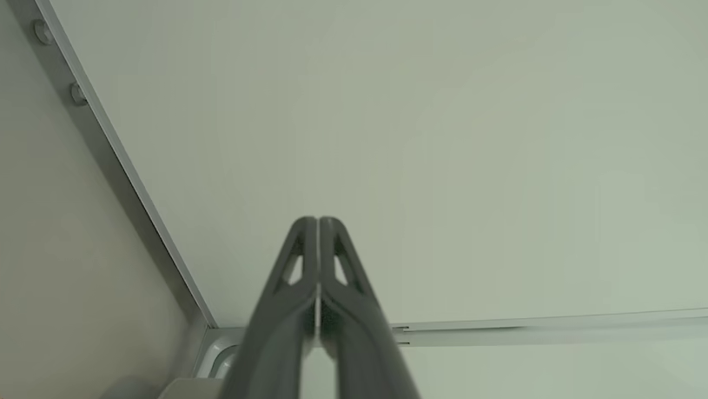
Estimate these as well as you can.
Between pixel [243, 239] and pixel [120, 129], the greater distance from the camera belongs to pixel [243, 239].
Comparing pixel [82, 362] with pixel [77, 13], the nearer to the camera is pixel [77, 13].
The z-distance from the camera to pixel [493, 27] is 0.541 m.
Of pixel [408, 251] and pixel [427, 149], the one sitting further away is pixel [408, 251].
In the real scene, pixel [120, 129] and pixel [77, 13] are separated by 0.176 m, point to point.
